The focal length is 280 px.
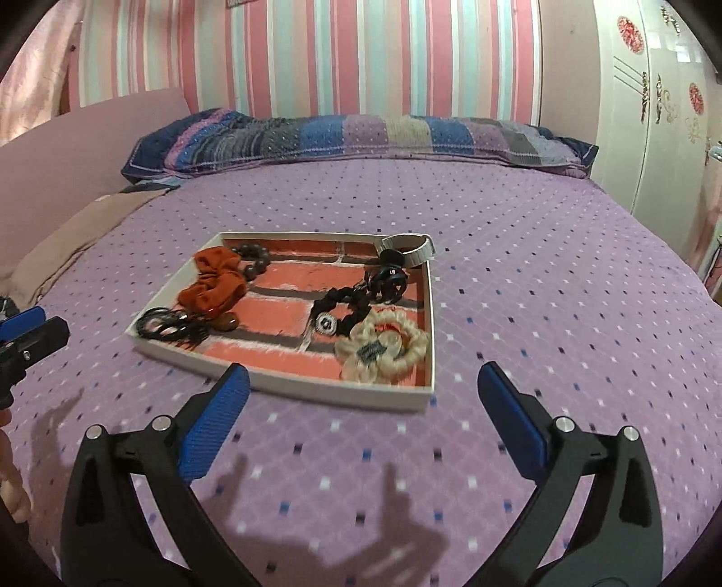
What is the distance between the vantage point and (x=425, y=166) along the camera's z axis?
0.837m

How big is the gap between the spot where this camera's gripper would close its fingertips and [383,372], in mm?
104

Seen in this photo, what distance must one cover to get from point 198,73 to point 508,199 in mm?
1918

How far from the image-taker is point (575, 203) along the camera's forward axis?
61.5 centimetres

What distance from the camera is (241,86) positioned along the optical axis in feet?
4.132

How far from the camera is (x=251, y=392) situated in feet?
0.734

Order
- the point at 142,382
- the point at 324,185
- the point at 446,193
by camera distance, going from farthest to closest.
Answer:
the point at 324,185
the point at 446,193
the point at 142,382

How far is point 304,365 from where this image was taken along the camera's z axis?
0.821 feet

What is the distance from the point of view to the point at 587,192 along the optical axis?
29.04 inches

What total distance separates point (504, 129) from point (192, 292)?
4.163ft

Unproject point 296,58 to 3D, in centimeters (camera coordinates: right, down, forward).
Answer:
(-36.6, -131.2, 116.4)

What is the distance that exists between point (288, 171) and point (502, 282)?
0.747 meters

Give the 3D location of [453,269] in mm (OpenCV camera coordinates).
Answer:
(129, -25, 370)

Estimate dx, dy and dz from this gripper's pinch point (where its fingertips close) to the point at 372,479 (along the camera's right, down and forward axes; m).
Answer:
(0.008, 0.099, 0.034)

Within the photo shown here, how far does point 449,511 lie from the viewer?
5.42 inches

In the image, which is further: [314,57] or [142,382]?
[314,57]

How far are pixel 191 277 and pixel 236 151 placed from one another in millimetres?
826

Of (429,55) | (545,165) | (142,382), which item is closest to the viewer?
(142,382)

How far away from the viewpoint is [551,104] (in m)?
1.046

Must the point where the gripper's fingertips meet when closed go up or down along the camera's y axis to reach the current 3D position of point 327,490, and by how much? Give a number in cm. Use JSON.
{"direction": "down", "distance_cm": 10.5}

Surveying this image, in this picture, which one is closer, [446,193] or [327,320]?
[327,320]

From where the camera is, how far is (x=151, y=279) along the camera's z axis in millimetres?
376

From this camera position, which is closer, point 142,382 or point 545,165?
point 142,382

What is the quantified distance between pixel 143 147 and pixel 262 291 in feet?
4.278

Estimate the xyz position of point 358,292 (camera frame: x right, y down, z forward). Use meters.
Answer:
(-0.002, 0.006, 0.303)

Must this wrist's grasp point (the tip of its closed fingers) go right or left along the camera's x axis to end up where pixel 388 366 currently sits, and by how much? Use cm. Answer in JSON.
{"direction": "right", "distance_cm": 2.2}

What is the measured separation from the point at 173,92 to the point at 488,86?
6.349 feet
